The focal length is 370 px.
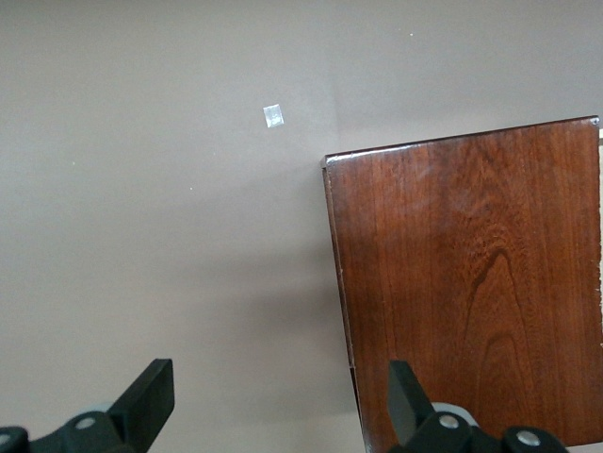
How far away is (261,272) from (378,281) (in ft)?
0.840

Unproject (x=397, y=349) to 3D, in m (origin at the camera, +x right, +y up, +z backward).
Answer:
(0.095, -0.122, -0.373)

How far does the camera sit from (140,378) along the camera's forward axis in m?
0.132

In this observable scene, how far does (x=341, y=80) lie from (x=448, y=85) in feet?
0.515

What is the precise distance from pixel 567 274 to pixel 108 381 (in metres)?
0.674

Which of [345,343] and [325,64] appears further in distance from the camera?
[345,343]

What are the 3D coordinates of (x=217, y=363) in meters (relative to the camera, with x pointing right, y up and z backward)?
(-0.144, -0.219, -0.600)

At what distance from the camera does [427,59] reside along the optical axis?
1.721ft

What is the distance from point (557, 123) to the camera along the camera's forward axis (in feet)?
1.106

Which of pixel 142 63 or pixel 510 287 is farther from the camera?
pixel 142 63

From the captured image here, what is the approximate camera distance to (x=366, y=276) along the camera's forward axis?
14.22 inches

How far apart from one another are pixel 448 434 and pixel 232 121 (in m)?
0.514

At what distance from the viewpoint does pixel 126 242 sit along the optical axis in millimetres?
570

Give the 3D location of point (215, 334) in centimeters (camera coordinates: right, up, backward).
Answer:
(-14.5, -16.9, -59.2)

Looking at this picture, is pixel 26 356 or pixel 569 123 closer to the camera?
pixel 569 123

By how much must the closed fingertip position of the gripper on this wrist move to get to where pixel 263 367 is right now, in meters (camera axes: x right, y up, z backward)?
(-0.057, -0.163, -0.436)

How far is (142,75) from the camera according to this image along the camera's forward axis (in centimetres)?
53.1

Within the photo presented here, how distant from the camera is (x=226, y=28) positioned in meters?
0.520

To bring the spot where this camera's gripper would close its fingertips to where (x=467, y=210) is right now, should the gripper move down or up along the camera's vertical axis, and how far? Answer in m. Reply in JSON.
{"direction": "up", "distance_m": 0.081}

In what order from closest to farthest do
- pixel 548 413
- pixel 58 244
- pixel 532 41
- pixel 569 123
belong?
pixel 569 123 < pixel 548 413 < pixel 532 41 < pixel 58 244

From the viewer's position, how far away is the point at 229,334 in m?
0.592

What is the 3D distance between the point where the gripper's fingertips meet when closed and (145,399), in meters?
0.059

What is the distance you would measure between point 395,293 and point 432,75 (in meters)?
0.346

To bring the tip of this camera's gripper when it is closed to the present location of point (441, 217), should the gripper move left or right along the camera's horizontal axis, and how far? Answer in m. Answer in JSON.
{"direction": "right", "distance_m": 0.142}

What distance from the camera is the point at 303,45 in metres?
0.523

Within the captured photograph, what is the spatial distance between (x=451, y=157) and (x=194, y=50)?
0.398m

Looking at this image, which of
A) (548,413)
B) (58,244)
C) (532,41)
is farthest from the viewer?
(58,244)
